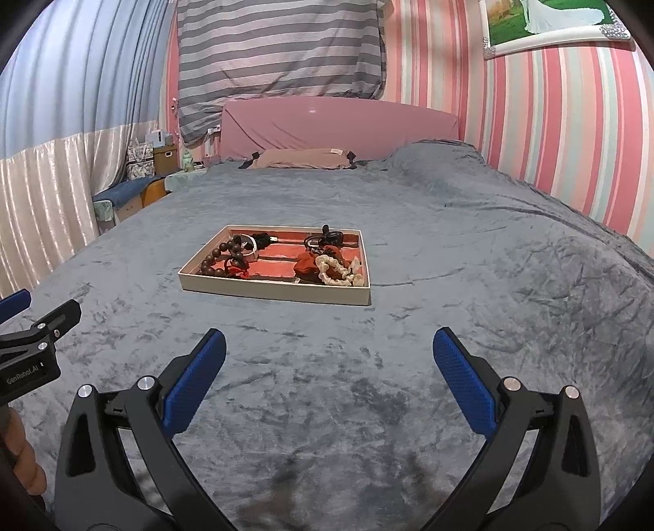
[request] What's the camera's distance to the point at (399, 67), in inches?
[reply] The point at (399, 67) sits 63.5 in from the camera.
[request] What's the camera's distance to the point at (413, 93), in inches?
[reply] The point at (413, 93) sits 68.1 in from the camera.
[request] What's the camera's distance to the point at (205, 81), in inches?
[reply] The point at (205, 81) sits 61.3 in from the camera.
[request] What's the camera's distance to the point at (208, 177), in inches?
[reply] The point at (208, 177) sits 51.0 in from the camera.
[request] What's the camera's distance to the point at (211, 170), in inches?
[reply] The point at (211, 170) sits 59.3 in from the camera.
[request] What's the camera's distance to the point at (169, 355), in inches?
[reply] The point at (169, 355) sits 10.7 in from the camera.
